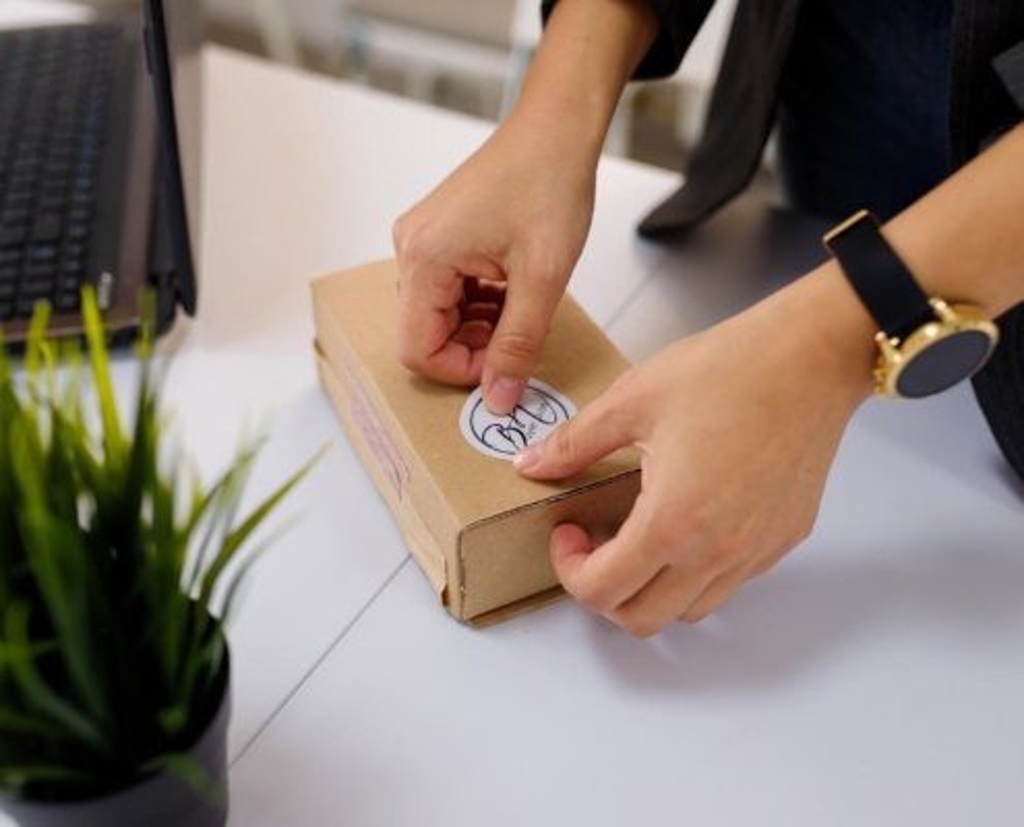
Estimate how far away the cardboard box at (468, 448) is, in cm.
52.1
